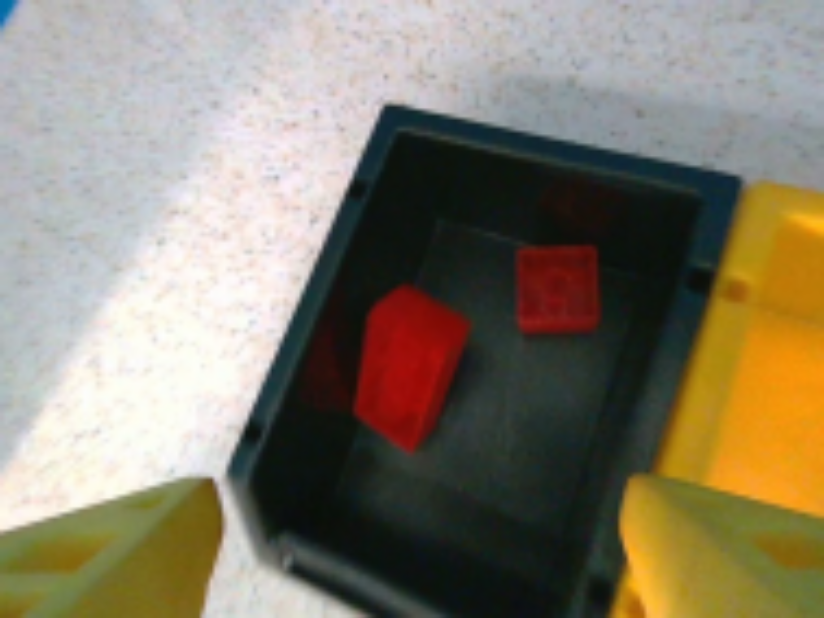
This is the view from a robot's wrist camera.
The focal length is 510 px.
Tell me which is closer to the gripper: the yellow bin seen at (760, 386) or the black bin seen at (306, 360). black bin
